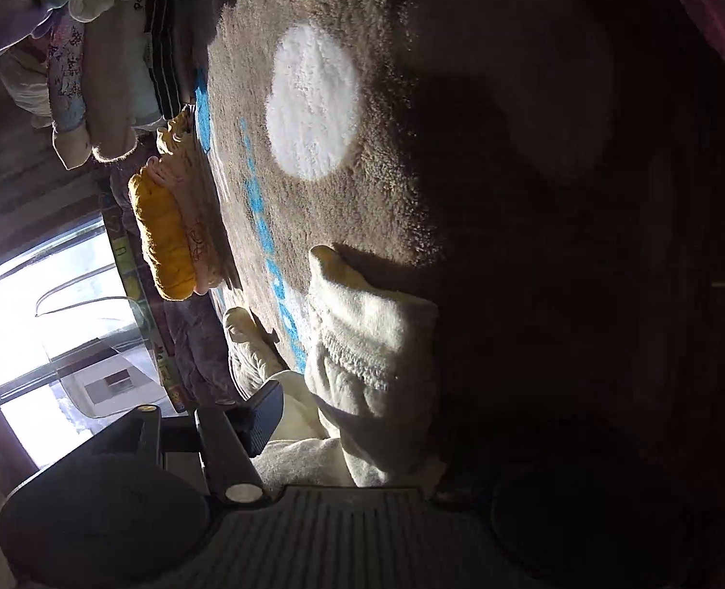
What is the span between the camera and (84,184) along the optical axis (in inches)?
52.50

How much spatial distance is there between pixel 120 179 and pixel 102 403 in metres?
1.283

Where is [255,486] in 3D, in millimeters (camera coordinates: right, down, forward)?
(-20, 36, 59)

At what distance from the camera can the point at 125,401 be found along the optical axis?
5.536 ft

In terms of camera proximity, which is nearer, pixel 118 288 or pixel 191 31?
pixel 191 31

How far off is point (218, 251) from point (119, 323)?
154.4 centimetres

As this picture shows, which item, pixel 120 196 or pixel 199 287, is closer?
pixel 199 287

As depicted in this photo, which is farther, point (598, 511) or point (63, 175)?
point (63, 175)

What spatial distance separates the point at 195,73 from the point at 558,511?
0.459 meters

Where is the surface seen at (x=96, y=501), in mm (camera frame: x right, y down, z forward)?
(-46, 36, 42)

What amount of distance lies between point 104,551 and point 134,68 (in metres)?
0.429

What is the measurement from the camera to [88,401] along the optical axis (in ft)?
5.207

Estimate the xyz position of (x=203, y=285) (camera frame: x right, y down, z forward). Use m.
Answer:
(-0.253, -0.016, 0.538)

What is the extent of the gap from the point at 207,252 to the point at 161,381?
5.194ft

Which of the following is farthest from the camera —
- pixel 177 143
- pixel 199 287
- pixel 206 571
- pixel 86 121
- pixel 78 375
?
pixel 78 375

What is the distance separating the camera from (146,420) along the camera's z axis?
3.04 inches

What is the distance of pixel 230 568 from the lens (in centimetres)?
3.7

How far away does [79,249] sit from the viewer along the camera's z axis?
4.782ft

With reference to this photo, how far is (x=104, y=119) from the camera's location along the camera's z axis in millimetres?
284

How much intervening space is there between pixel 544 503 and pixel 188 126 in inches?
21.04

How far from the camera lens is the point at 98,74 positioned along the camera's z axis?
0.243m

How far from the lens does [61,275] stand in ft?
4.606

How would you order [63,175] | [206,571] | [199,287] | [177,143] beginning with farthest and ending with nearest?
[63,175] > [199,287] > [177,143] > [206,571]
